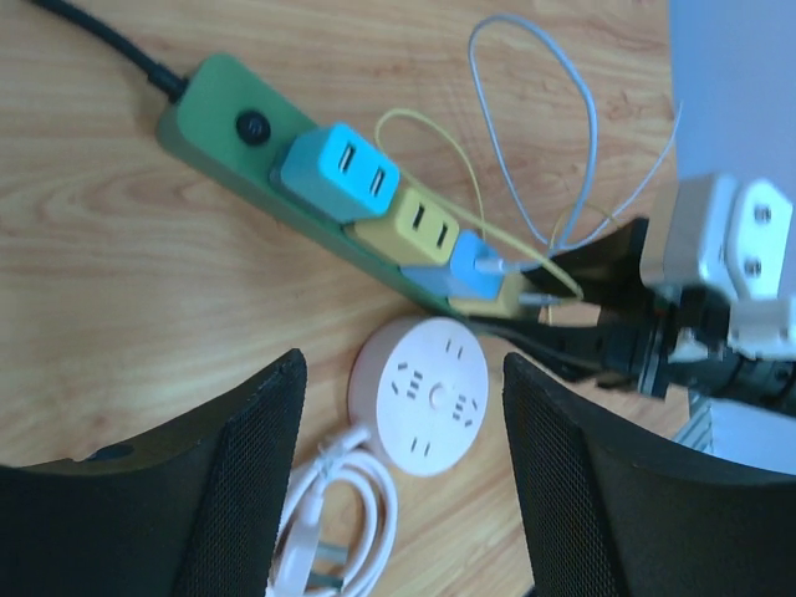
Told to pick the object farther right in the photo, which should the robot choose: the green power strip or the blue plug located at x=332, y=168? Answer: the blue plug
Would a line sliding down from the top of the photo reach the green power strip before the yellow plug located at x=416, y=233? Answer: yes
Taking the top-left corner as the origin, which would have the minimum y pixel coordinate, the round white socket or the blue plug located at x=332, y=168? Answer: the blue plug
If the green power strip is pushed straight away from the round white socket, which way does the green power strip slide in the image, right or left? Answer: left
A time-of-flight sensor at the camera times light round trips. Which gives the shorter round trip: the blue plug located at x=332, y=168 or the round white socket? Answer: the blue plug
Would an on-camera flash light the round white socket less strongly than the green power strip? Answer: yes
